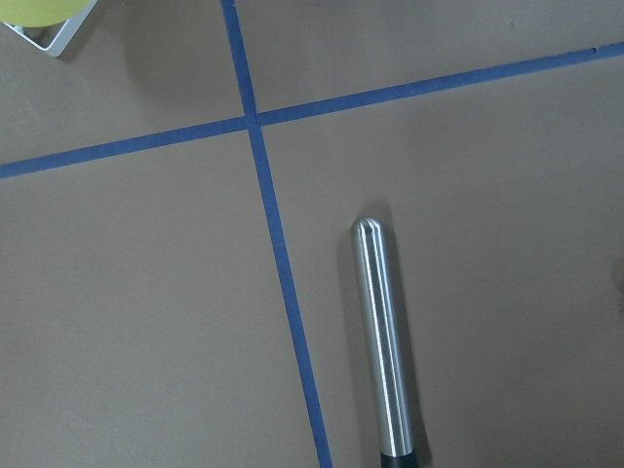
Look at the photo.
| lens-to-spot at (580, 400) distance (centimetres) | 35 |
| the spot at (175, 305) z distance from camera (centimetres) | 34 |
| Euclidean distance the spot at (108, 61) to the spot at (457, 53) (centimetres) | 25 |
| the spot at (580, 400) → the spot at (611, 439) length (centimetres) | 4 |
